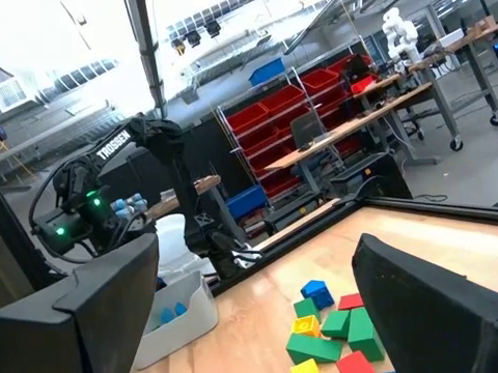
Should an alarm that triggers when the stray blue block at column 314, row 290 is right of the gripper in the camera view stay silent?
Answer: No.
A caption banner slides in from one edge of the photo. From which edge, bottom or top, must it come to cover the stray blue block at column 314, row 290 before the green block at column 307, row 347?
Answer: Top.
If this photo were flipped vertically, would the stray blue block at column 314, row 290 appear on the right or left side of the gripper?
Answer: Right.
